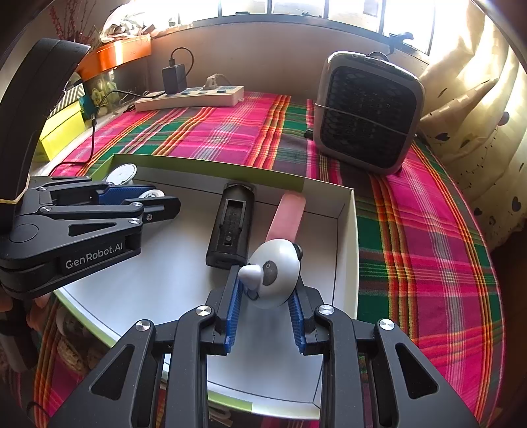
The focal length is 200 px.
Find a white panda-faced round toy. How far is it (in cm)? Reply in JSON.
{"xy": [269, 277], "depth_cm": 9.8}
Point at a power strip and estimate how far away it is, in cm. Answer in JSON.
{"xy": [222, 95], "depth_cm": 32.5}
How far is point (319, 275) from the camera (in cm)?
13.3
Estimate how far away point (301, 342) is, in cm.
6.5
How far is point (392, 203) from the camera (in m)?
0.185
